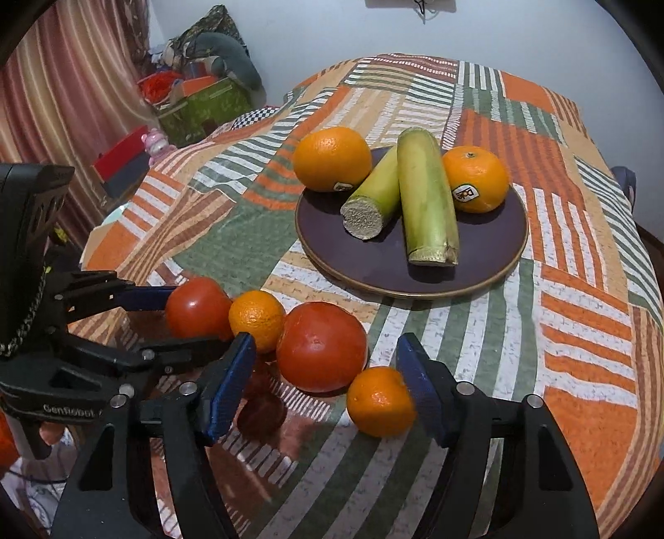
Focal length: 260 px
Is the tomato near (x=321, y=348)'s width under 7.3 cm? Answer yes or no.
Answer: yes
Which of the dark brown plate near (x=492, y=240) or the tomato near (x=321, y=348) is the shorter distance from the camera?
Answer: the tomato
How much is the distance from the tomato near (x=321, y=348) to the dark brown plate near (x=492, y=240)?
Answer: 143 mm
